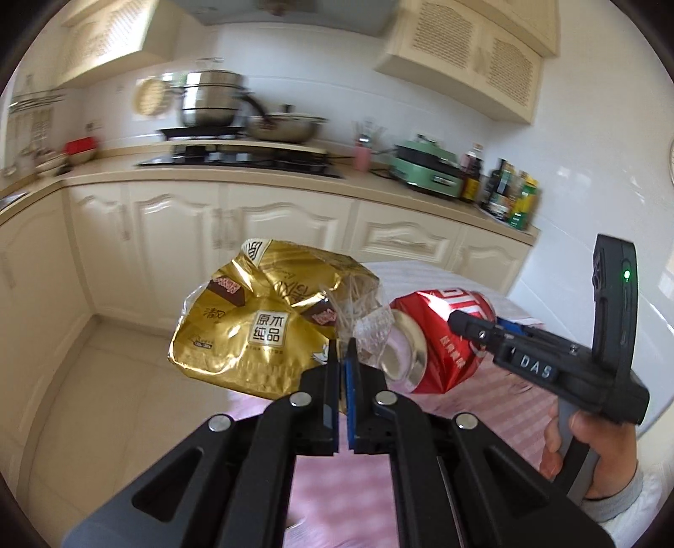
In this photo, does the spot at pixel (494, 329) lie less than 8 inches from the point the shot was taken from? Yes.
is the spot at pixel (220, 170) behind the spot at pixel (172, 398) depth-wise No.
I'd like to know the distance between the spot at pixel (494, 329) and the spot at pixel (220, 170). [inches] Tell me briefly. Around 29.9 inches.
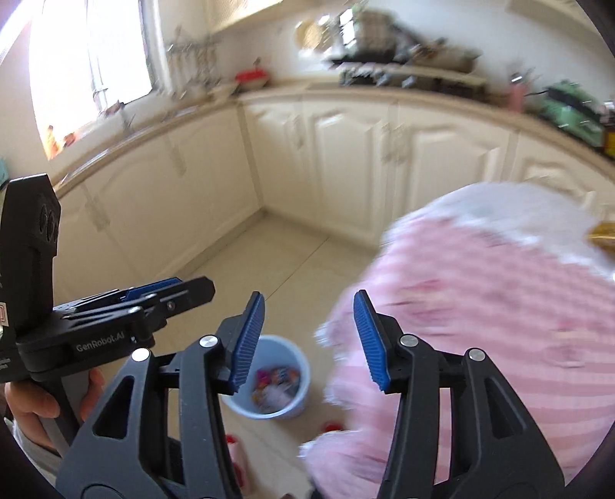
In this photo, does the spot at pixel (253, 149) lie less than 100 inches from the point the shot was taken from? Yes.
is the spot at pixel (296, 229) behind the spot at pixel (361, 161) depth-wise Yes.
I'd like to know the distance between the spot at pixel (290, 140) and the spot at pixel (330, 350). [inches] Tell me briefly. Around 35.2 inches.
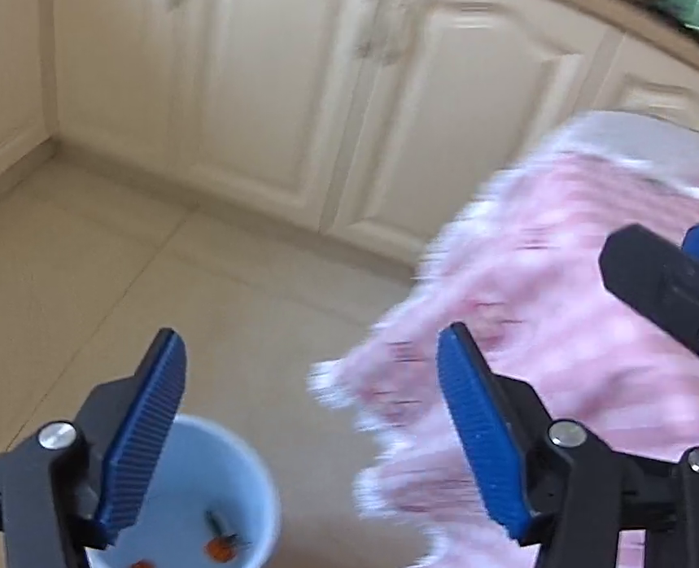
In this photo, does the spot at pixel (99, 15) lie less than 20 inches from the point the shot was taken from? No.
is the spot at pixel (110, 163) behind the spot at pixel (451, 478) depth-wise Yes.
I'd like to know the distance between the spot at pixel (451, 478) and the spot at pixel (109, 224). [inches] Tell me briefly. Around 41.0 inches.
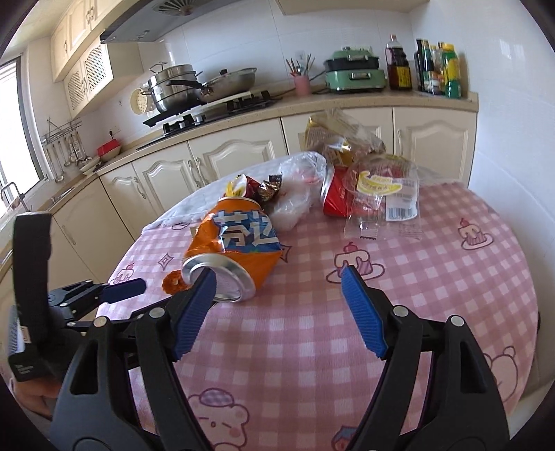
In this photo, does the spot at pixel (382, 182) lie less than 3 inches from the point the shot was taken from? No.
is the spot at pixel (255, 49) behind the spot at pixel (258, 172) depth-wise Yes.
I'd like to know the distance between the spot at pixel (255, 49) and the spot at pixel (283, 128). [inches] Tell me briefly. Around 28.3 inches.
